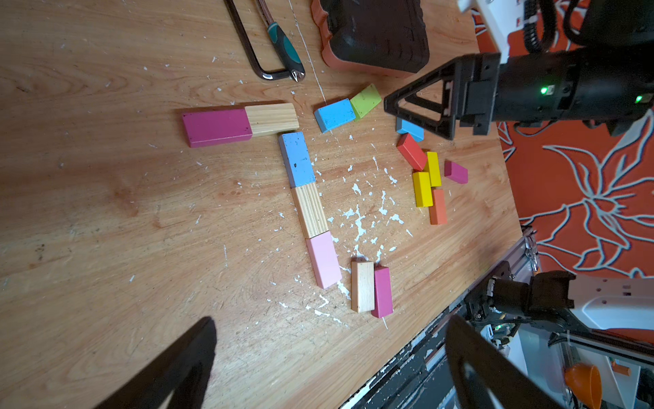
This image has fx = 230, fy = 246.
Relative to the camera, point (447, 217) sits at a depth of 44.8 cm.
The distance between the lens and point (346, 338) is 29.9 cm.
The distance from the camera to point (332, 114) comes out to 31.3 cm.
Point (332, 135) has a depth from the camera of 32.5 cm.
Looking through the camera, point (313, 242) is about 27.4 cm away.
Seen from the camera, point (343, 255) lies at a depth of 31.1 cm.
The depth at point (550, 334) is 64.3 cm.
